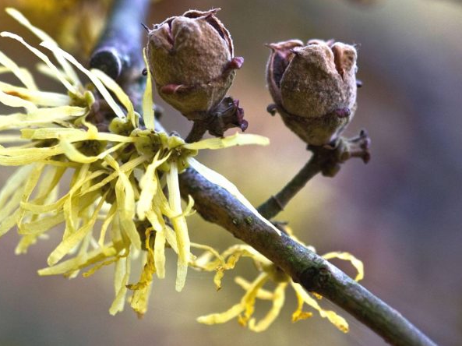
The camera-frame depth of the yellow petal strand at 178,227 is 9.5 centimeters.
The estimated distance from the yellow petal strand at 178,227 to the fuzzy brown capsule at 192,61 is 1.9 centimeters.
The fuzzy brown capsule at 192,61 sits 9.5 centimeters from the camera.
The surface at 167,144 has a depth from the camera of 9.9 centimeters.
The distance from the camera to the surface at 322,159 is 11.2 centimeters.
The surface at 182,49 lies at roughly 9.4 centimeters from the camera.
